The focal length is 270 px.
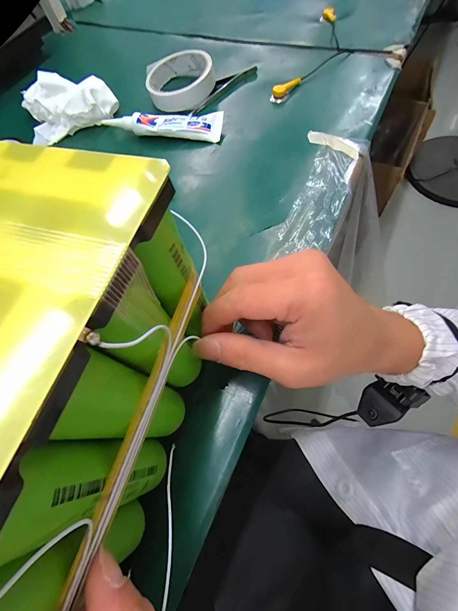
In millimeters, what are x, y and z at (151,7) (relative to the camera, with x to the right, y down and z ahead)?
(-444, -1698, 1555)

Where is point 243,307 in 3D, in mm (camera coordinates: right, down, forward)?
(8, 1, 154)

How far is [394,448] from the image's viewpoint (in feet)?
1.061

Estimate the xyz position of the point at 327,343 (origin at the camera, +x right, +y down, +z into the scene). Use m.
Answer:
(0.053, 0.020, 0.148)

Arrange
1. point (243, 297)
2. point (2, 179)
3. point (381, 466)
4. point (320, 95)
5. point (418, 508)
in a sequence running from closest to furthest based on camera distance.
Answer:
point (2, 179) < point (243, 297) < point (418, 508) < point (381, 466) < point (320, 95)

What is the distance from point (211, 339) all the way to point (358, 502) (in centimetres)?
27.4

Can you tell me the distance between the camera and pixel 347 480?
31.0 centimetres

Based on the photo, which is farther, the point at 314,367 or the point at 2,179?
the point at 314,367

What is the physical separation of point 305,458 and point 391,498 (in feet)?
0.331

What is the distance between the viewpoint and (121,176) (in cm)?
10.3

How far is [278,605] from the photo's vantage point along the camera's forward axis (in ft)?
0.823

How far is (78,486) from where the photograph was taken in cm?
9.6

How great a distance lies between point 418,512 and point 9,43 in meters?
0.822

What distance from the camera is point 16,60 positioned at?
0.450m

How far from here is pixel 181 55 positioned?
0.364 m

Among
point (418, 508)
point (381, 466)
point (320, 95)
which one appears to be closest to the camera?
point (418, 508)

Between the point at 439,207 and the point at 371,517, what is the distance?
1232mm

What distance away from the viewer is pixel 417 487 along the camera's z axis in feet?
0.932

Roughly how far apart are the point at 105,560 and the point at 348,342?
14.8cm

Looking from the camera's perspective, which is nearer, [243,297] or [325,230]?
[243,297]

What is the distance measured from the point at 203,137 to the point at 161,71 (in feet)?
0.458

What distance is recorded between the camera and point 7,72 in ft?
1.495
